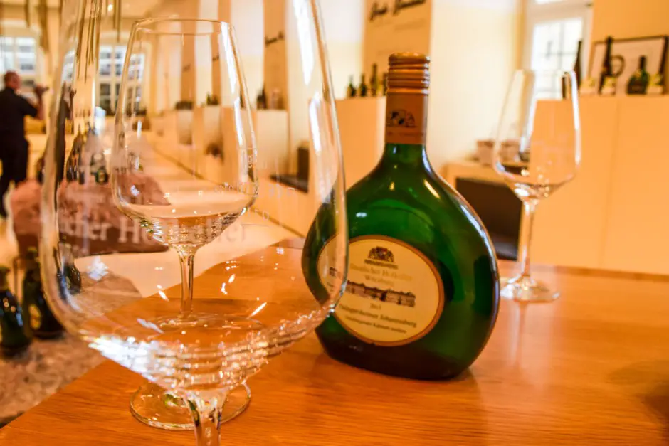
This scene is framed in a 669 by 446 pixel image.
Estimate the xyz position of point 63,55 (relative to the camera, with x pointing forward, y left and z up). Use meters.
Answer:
(0.25, 0.12, 0.07)

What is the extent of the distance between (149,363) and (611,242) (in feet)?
7.87

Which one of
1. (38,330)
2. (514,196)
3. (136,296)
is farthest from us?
(514,196)

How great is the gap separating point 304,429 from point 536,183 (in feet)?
1.87

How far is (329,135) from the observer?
29 cm

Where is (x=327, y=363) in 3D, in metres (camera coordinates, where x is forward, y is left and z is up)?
(0.49, 0.01, -0.12)

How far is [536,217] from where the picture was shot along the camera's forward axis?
2531 mm

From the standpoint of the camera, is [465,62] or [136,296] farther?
[465,62]

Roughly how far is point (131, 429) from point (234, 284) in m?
0.14

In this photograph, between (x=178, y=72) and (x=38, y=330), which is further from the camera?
(x=38, y=330)

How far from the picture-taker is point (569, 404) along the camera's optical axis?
43cm

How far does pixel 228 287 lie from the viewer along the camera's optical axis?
0.33m

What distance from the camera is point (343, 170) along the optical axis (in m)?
0.30

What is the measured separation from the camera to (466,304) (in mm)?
450

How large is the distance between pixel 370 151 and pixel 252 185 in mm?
2990

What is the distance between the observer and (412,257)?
0.45 metres

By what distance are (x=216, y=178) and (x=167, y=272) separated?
62 millimetres

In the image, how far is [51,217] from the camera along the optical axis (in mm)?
257

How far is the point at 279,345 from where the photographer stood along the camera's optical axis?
28 cm

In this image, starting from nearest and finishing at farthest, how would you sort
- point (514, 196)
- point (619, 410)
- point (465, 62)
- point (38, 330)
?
point (619, 410), point (38, 330), point (514, 196), point (465, 62)

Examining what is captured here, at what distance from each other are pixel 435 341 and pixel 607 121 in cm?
213

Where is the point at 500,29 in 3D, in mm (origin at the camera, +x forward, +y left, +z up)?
(3490, -1019, 1187)

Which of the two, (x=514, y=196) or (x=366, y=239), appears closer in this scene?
(x=366, y=239)
